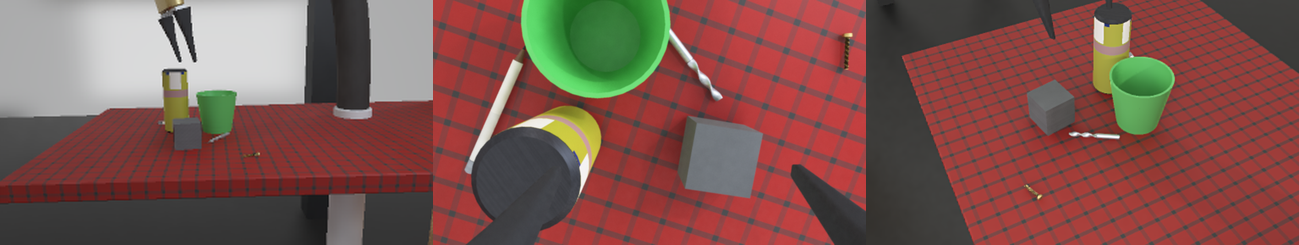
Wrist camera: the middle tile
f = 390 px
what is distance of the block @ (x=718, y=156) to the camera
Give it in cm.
27.8 centimetres

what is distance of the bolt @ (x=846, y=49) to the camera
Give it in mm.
316 millimetres

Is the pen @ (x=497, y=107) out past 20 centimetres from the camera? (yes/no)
Yes

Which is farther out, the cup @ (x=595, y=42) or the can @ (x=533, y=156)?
The cup

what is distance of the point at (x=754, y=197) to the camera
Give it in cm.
33.3 centimetres

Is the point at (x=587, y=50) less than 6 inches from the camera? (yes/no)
No

